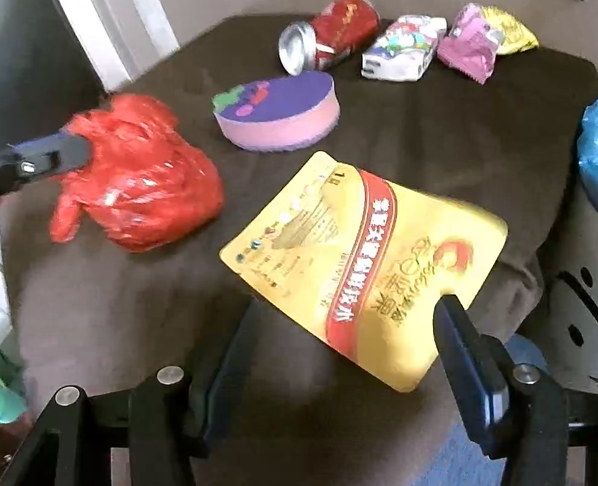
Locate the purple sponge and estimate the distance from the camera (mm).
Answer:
(279,114), 258 mm

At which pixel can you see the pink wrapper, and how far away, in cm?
(471, 45), 25.3 cm

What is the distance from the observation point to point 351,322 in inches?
7.03

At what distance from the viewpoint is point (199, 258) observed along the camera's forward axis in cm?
23.9

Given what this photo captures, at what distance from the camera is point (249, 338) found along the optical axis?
0.10 metres

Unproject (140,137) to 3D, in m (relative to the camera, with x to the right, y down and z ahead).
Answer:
(-0.088, -0.055, 0.185)

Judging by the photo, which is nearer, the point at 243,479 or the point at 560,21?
the point at 243,479

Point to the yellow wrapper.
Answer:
(513, 33)

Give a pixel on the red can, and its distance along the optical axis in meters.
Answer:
(333, 36), 0.309 meters

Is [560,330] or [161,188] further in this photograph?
[560,330]

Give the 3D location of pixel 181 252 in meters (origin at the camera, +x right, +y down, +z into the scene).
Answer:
(-0.081, 0.008, 0.248)

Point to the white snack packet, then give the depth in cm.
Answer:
(402, 48), 28.7 cm

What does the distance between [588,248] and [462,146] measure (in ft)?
0.38

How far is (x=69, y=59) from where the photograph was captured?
1.69 m

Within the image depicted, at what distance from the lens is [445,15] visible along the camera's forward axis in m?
0.34

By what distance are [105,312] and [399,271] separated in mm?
199

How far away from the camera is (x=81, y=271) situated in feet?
0.89

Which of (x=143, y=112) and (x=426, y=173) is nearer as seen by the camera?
(x=143, y=112)

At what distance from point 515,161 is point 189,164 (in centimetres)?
20.4

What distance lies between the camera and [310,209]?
9.02 inches

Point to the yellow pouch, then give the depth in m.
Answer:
(372, 262), 0.191 m

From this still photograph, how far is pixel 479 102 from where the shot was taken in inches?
9.89

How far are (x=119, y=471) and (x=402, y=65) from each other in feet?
1.18
